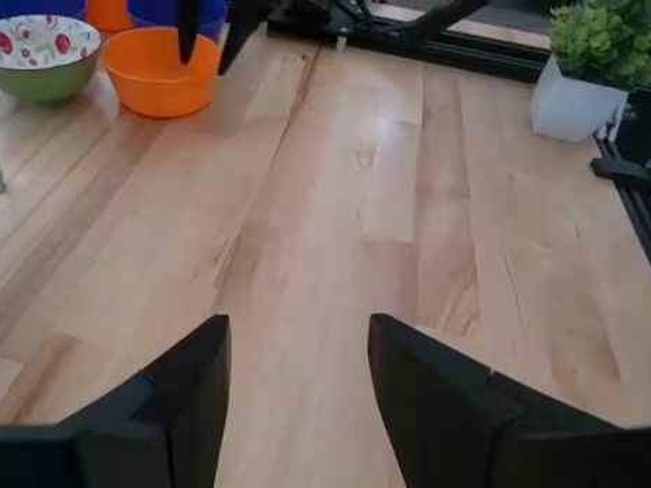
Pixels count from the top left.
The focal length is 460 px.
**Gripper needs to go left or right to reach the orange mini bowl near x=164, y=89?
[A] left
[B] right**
A

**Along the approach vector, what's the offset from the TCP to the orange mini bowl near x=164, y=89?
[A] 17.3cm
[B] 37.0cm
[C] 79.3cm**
B

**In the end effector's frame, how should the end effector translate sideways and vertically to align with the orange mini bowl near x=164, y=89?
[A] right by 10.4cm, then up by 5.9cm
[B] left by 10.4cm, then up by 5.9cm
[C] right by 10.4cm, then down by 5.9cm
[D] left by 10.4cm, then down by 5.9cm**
B

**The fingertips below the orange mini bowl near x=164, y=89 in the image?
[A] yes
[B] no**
A

